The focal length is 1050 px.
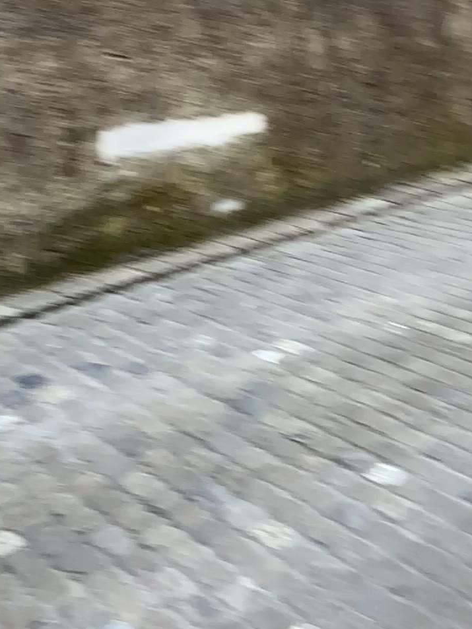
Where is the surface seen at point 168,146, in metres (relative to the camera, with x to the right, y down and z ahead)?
(-0.27, -0.67, 4.15)

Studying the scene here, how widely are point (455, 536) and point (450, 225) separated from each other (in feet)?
8.51

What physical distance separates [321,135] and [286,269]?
0.96 meters

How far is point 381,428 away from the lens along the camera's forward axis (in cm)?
294

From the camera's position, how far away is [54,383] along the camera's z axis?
312cm

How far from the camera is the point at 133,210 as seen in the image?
4.09 meters

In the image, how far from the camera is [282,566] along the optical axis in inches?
92.1

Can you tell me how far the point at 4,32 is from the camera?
349cm

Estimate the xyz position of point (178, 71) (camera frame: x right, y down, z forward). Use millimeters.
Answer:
(-229, -968, 4141)

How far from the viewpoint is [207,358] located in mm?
3346

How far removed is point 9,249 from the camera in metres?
3.69

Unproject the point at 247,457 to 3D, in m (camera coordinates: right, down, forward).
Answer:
(0.03, 0.37, 2.76)

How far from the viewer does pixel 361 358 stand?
3.38m

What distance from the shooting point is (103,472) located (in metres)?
2.66
